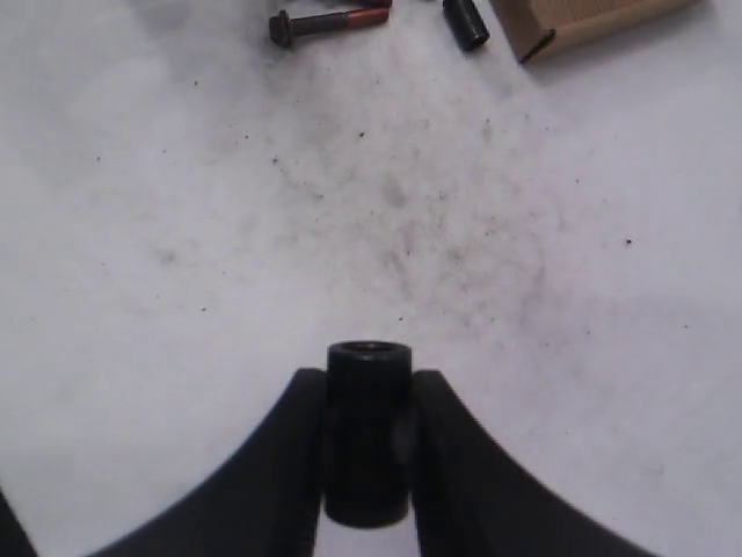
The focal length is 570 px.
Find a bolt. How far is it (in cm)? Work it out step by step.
Location: (284, 28)
Edges: (269, 29), (370, 25)
Span in the image = sqrt((370 - 269)^2 + (29 - 25)^2) = 101 px
Physical span ≈ 6.4 cm
Distance = focal length * physical span / span in the image = 570 * 6.4 / 101 = 36.1 cm
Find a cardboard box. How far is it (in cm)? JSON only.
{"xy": [542, 28], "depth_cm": 33.8}
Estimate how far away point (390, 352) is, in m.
0.11
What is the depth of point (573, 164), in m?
0.37
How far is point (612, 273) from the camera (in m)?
0.36
